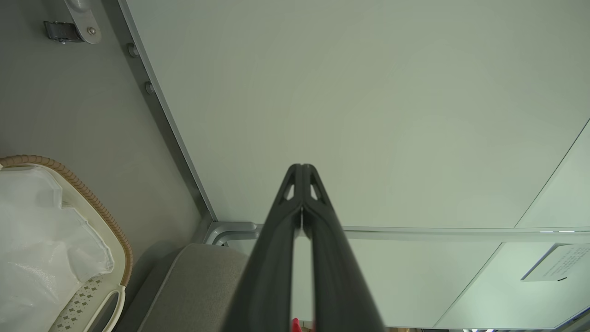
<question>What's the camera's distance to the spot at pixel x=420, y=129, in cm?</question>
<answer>56.4</answer>
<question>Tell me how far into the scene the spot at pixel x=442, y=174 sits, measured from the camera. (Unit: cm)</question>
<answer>63.0</answer>
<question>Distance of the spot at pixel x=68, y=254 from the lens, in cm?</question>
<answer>36.9</answer>
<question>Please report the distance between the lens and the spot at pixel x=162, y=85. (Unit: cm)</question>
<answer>57.9</answer>
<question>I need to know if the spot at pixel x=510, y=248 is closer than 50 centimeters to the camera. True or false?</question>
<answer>False</answer>
